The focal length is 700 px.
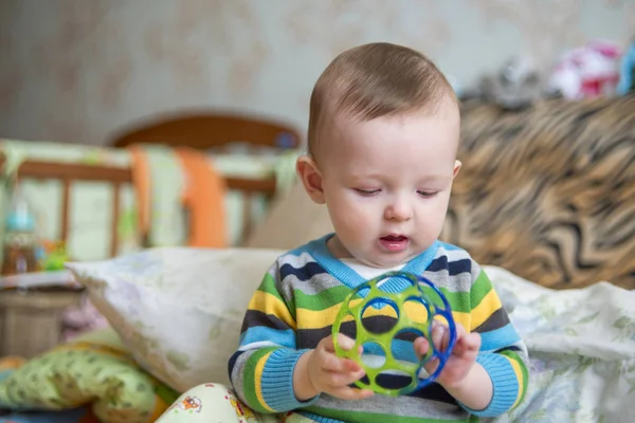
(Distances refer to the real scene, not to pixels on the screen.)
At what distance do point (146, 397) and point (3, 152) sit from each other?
1140 mm

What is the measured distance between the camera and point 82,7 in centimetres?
309

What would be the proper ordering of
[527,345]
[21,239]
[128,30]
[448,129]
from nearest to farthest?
[448,129] < [527,345] < [21,239] < [128,30]

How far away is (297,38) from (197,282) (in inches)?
67.9

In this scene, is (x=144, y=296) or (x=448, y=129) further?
(x=144, y=296)

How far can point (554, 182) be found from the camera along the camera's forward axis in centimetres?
124

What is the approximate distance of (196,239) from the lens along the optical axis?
2.07m

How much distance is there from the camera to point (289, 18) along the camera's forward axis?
2572 millimetres

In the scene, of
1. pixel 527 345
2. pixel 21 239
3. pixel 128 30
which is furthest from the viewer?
pixel 128 30

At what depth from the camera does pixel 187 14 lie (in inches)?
110

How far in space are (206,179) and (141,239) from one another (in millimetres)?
264

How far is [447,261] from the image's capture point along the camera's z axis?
29.3 inches

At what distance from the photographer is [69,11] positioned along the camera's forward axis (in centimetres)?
313

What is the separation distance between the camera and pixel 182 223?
2.10 m

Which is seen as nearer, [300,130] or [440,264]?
[440,264]

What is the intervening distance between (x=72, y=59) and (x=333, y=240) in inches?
106

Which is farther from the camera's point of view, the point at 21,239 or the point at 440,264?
the point at 21,239

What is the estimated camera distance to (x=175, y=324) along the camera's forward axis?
0.94m

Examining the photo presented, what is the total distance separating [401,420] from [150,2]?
2557mm

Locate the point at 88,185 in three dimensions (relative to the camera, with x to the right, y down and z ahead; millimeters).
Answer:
(-668, -76, 2033)

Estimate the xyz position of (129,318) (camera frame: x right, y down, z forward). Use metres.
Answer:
(-0.26, 0.15, 0.95)

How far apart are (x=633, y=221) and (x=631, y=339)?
35cm

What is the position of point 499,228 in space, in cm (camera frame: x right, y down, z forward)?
(33, 3, 129)
